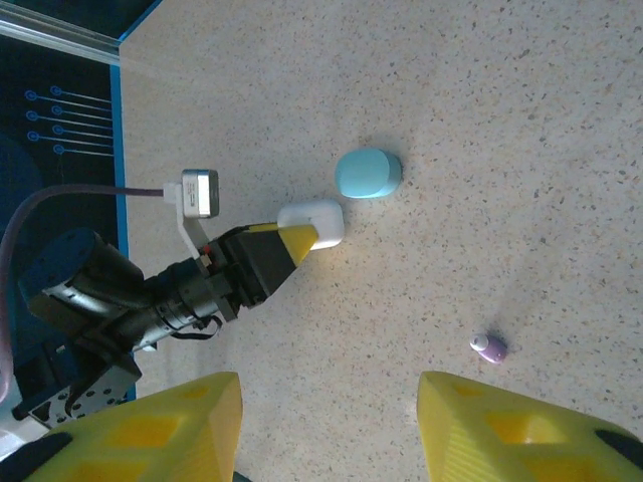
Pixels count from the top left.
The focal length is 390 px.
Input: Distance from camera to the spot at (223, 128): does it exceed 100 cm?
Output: no
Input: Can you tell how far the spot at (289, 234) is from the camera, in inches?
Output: The depth is 13.0 in.
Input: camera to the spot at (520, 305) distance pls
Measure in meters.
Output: Depth: 0.274 m.
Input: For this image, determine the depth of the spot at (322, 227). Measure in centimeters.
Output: That's 35.8 cm.
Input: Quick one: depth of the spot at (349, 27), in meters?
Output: 0.369 m or so.
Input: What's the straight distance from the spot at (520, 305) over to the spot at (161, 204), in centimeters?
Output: That's roughly 56.2 cm.
